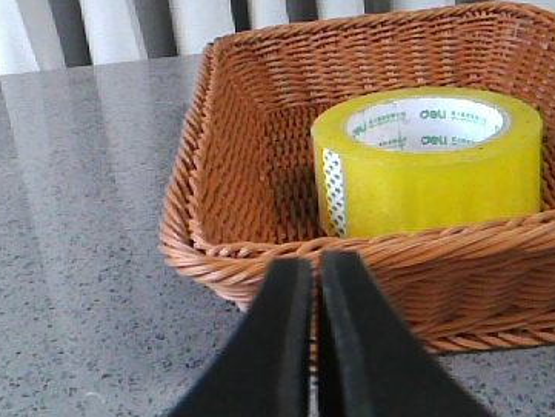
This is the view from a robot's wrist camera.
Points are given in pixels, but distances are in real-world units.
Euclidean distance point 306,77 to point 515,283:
0.293 metres
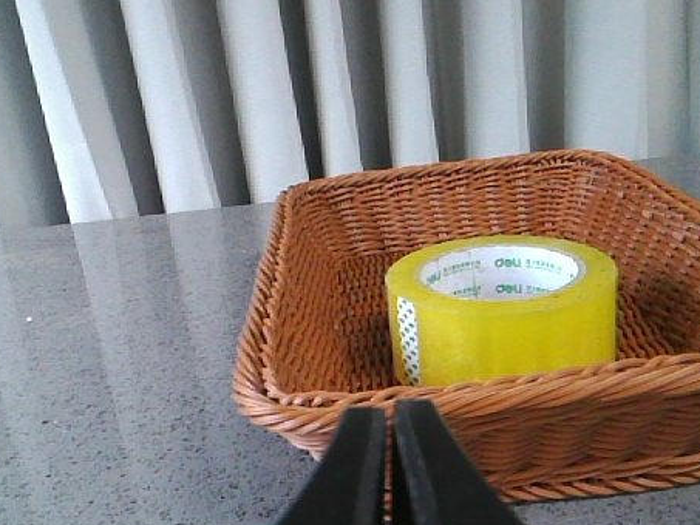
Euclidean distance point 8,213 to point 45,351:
0.309 metres
